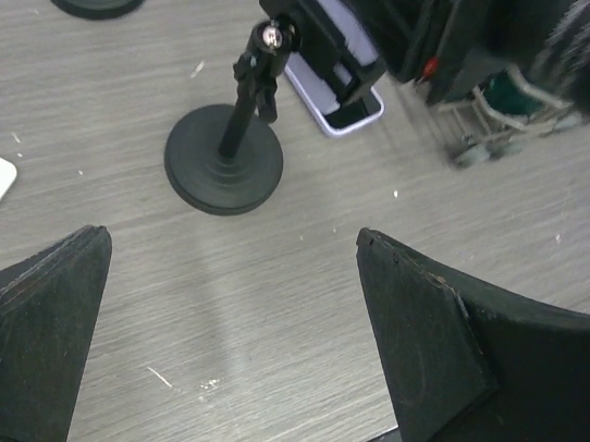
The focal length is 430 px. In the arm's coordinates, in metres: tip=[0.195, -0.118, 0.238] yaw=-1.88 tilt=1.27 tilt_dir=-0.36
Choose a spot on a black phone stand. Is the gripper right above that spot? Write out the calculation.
Black phone stand: pixel (223, 158)
Where the gripper would land: (190, 307)
Offset right in the image ≈ 0.023 m
Offset up in the image ≈ 0.130 m
Image right, in the arm's axes = (cos(yaw), sin(yaw)) = (cos(-1.88), sin(-1.88)) = (-0.304, -0.953)
Image up, in the arm's axes = (-sin(yaw), cos(yaw)) = (0.953, -0.304)
Move = offset right · image right + offset up · image up = 0.023 · (-0.304, -0.953) + 0.130 · (0.953, -0.304) = (0.117, -0.061) m
Target = tip + move = (0.195, -0.118) + (0.117, -0.061) = (0.312, -0.179) m
Length of the move = √(0.117² + (-0.061)²) = 0.132 m
Lined up (within 0.02 m)? 0.132 ≥ 0.02, so no
